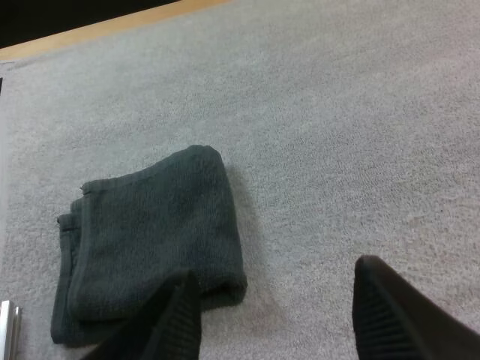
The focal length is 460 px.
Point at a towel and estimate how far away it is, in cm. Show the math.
Pixel: (162, 219)
Edge pixels: (60, 267), (235, 219)
Size in pixels = √((235 − 60)² + (267 − 219)²) = 181 px
Actual size ≈ 14.5 cm
Distance from the camera = focal length × actual size ÷ size in pixels = 460 × 14.5 ÷ 181 = 36.9 cm
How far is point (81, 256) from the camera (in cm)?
35.7
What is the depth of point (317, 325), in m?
0.319
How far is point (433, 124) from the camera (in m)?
0.434
